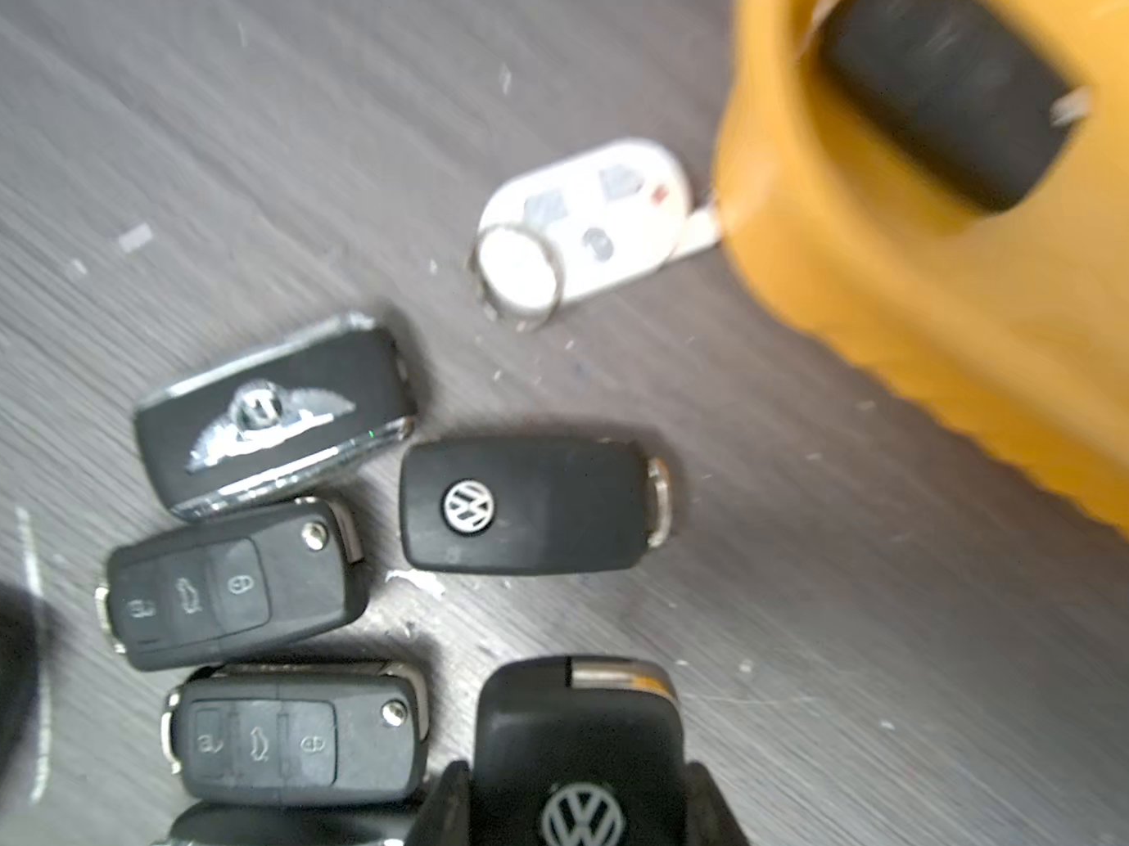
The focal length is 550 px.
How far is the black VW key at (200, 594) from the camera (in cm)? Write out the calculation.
Physical size ~ 6.9 cm
Edge pixels: (102, 623), (360, 549)
Size in pixels = sqrt((360 - 102)**2 + (623 - 549)**2) = 268 px
Distance = focal length * physical size / size in pixels = 550 * 6.9 / 268 = 14.2 cm
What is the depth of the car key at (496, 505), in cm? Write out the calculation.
Physical size ~ 7.0 cm
Edge pixels: (400, 505), (670, 505)
Size in pixels = 670 - 400 = 270 px
Distance = focal length * physical size / size in pixels = 550 * 7.0 / 270 = 14.3 cm
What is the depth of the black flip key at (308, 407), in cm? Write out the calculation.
Physical size ~ 6.8 cm
Edge pixels: (147, 473), (404, 369)
Size in pixels = sqrt((404 - 147)**2 + (473 - 369)**2) = 277 px
Distance = focal length * physical size / size in pixels = 550 * 6.8 / 277 = 13.5 cm
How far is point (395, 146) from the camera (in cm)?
14.8
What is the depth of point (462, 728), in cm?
15.7
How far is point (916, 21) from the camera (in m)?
0.12
